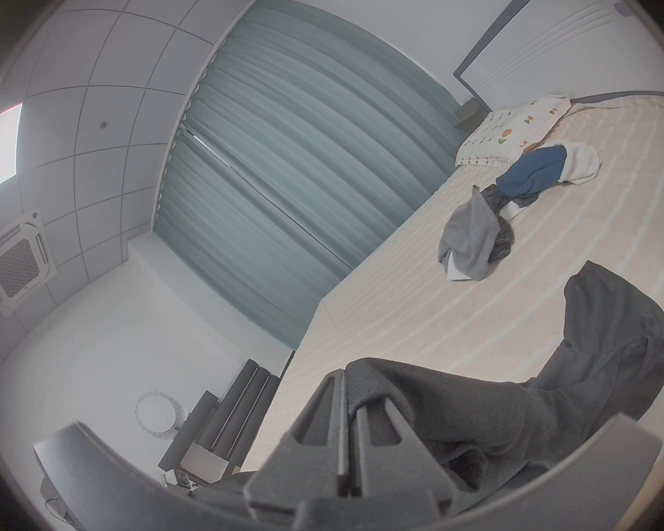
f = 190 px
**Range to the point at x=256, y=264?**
Approximately 212.6 cm.

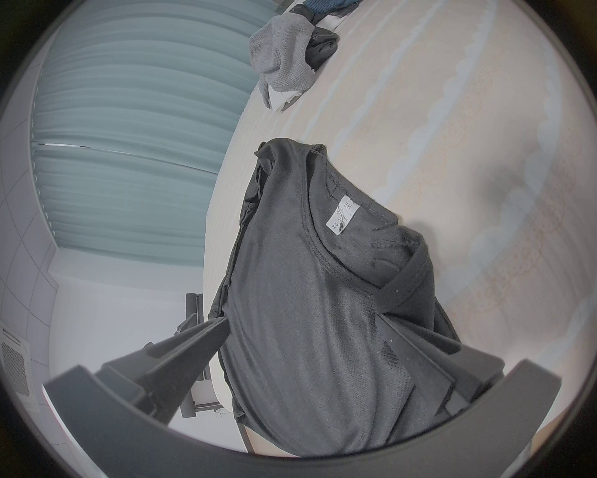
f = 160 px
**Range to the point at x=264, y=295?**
Approximately 22.8 cm.

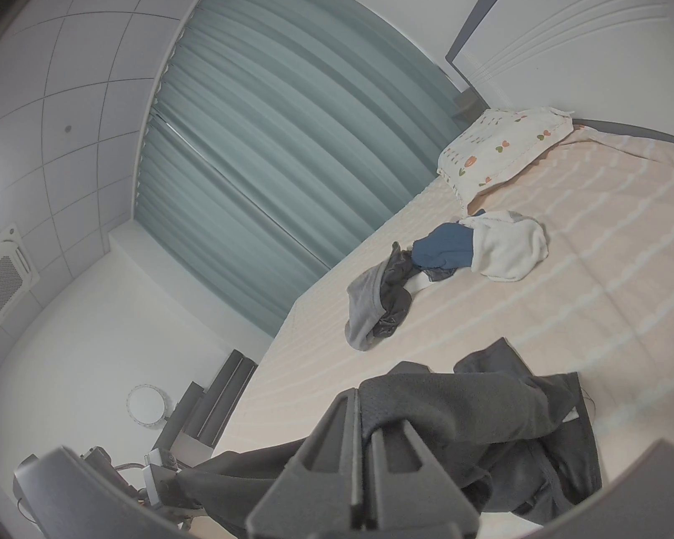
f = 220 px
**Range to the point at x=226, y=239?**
Approximately 217.2 cm.

